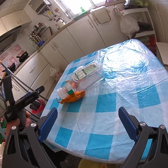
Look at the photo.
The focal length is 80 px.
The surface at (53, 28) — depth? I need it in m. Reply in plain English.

The depth is 1.373 m.

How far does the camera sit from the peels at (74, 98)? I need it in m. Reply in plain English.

Close to 0.259 m.

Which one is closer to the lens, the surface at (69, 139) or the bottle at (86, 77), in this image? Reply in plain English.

The surface at (69, 139) is in front.

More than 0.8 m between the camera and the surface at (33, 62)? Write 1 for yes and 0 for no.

1

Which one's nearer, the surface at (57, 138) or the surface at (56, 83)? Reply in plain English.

I'd say the surface at (57, 138).

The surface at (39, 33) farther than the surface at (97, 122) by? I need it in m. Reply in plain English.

Approximately 1.226 m.

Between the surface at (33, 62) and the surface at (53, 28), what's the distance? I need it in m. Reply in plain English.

Best guess: 0.901 m.

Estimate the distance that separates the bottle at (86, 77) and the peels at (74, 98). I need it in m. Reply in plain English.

Roughly 0.081 m in a straight line.

